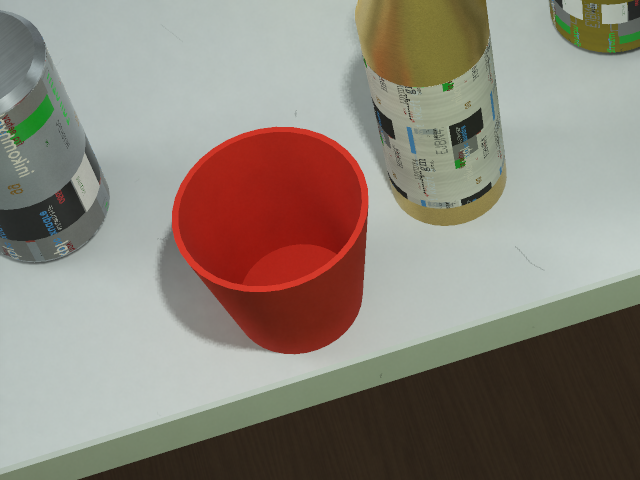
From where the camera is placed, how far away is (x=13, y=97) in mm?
784

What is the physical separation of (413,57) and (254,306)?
0.129m

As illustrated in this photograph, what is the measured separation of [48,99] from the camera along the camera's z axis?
2.636ft

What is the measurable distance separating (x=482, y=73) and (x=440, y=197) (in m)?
0.079

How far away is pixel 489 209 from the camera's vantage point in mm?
856

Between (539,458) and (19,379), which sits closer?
(19,379)

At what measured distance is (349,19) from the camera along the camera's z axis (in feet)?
3.075

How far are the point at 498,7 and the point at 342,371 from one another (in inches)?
8.83

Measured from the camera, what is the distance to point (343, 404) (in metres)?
1.562

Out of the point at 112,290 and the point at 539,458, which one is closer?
the point at 112,290

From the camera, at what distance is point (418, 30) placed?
0.743m

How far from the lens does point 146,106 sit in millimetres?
926

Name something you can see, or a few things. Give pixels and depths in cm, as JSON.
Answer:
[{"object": "cup", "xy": [278, 235], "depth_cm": 85.2}]

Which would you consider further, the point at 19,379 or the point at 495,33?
the point at 495,33

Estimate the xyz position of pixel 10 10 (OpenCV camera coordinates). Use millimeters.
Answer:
(-171, -127, 980)

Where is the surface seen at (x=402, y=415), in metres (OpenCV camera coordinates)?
(0.072, 0.153, 1.547)

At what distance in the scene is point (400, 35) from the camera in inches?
29.40

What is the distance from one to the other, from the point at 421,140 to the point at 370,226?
0.077 metres
